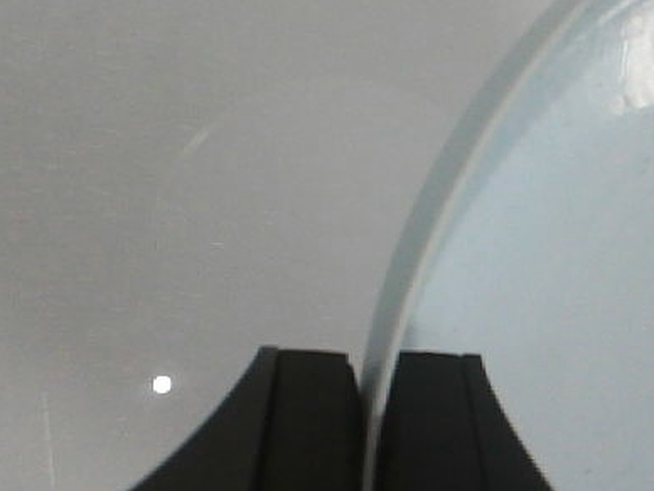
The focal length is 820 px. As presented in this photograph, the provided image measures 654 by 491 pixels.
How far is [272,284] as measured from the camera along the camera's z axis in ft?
0.802

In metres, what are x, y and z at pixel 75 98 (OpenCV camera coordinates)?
(-0.067, -0.039, 0.225)

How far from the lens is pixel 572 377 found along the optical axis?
146 mm

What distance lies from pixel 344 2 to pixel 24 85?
0.305ft

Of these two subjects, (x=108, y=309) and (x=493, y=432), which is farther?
(x=108, y=309)

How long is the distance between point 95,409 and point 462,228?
0.141m

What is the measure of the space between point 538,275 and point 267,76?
0.421 ft

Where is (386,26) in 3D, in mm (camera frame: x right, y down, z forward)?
(18, -67, 251)

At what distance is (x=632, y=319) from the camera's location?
147 mm

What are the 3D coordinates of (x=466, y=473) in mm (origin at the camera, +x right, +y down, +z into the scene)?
(15, 24, 88)

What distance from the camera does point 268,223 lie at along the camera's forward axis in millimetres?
243

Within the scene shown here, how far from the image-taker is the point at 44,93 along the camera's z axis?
0.222 meters

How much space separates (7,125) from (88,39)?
31mm

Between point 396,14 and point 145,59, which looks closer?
point 145,59

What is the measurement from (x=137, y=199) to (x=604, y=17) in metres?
0.142

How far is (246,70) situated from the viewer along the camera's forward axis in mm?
238

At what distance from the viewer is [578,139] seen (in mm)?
133

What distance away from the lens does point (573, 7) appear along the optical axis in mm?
130

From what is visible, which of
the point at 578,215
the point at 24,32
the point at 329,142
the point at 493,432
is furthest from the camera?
the point at 329,142

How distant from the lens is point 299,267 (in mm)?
247

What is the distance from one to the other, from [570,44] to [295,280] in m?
0.134

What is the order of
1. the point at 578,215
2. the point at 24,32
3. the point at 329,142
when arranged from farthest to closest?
the point at 329,142
the point at 24,32
the point at 578,215

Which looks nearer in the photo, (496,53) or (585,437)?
(585,437)
